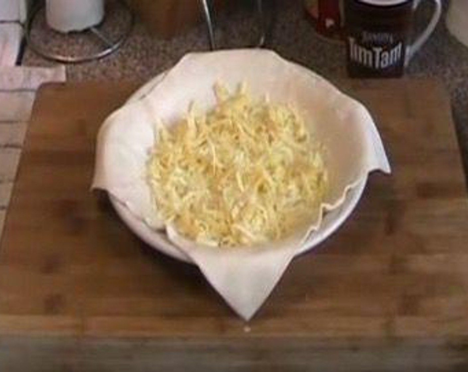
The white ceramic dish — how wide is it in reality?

0.21 m

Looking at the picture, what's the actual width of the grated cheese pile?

0.17 m

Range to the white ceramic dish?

1.81 m

